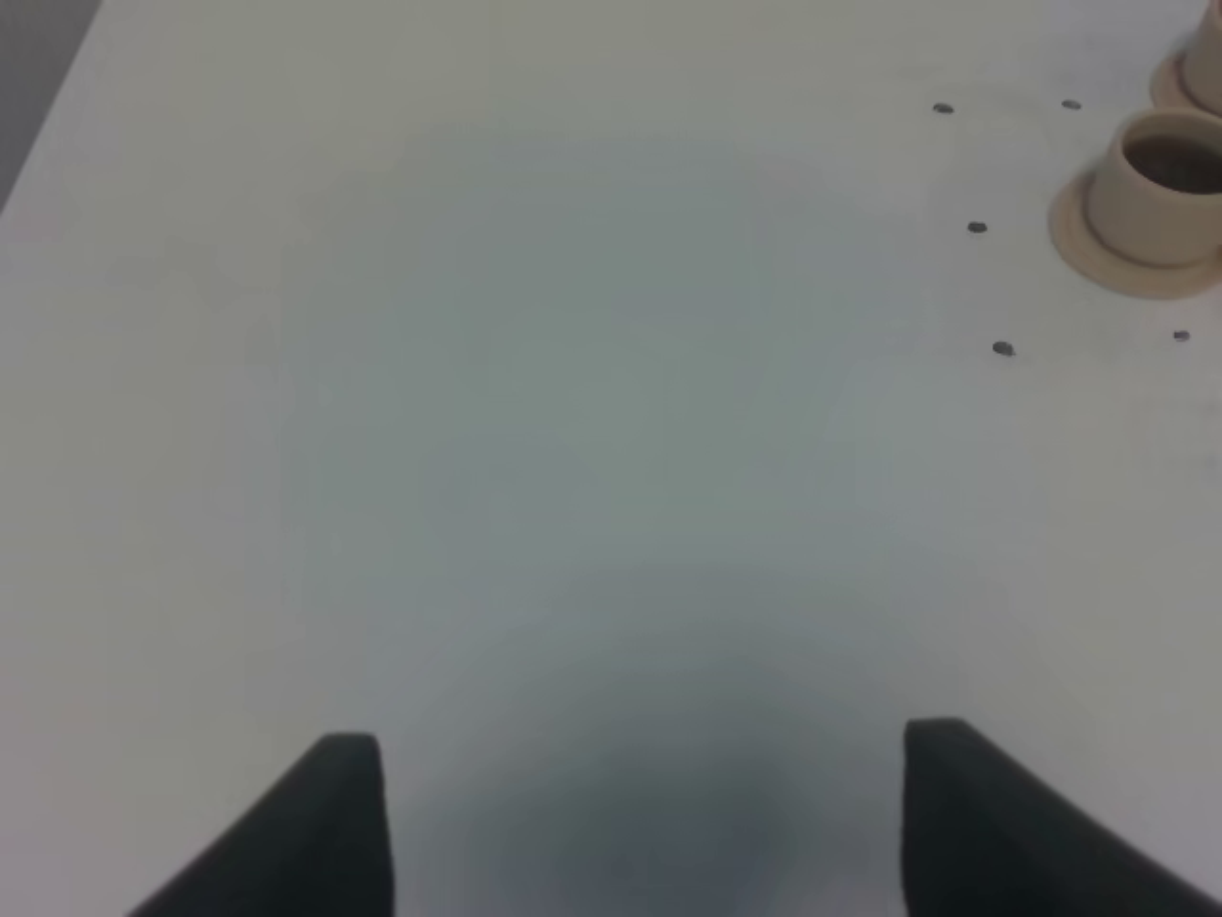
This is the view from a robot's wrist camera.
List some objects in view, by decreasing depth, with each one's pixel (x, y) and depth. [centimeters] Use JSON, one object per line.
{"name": "beige saucer", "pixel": [1167, 88], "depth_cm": 45.1}
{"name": "beige cup", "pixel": [1201, 65], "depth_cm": 43.0}
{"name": "beige saucer", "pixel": [1072, 235], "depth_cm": 40.8}
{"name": "beige cup", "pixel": [1142, 220], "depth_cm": 37.7}

